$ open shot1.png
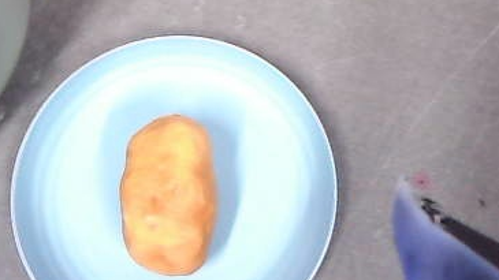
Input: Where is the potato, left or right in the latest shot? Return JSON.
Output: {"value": "left"}
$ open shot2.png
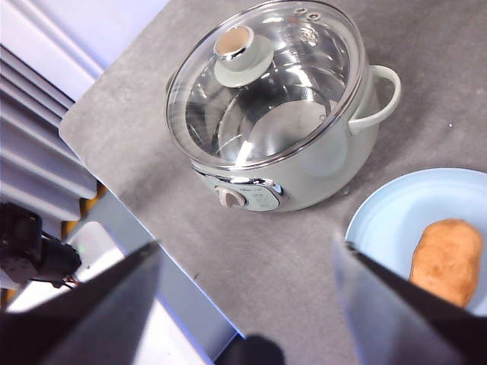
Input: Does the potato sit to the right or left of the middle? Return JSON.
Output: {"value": "right"}
